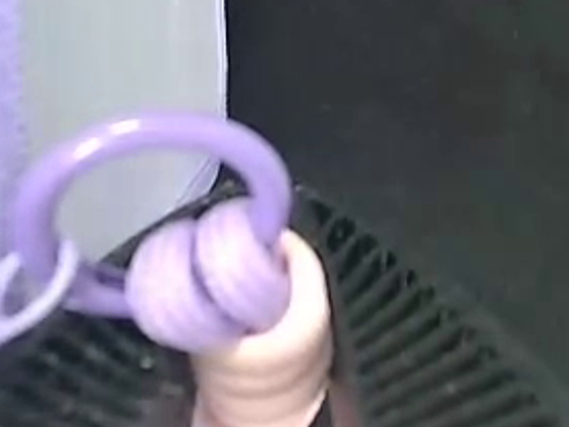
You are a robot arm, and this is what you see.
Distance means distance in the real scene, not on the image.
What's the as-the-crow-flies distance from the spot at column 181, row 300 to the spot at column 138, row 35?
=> 19.5 centimeters
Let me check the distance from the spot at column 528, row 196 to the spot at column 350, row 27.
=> 8.6 centimeters
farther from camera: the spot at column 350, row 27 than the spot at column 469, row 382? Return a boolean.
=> true
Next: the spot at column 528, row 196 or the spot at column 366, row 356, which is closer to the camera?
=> the spot at column 366, row 356
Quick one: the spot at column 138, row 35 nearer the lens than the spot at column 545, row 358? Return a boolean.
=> true
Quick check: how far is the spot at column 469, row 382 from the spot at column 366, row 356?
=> 1.1 centimeters
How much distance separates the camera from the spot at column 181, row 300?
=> 10.1 centimeters
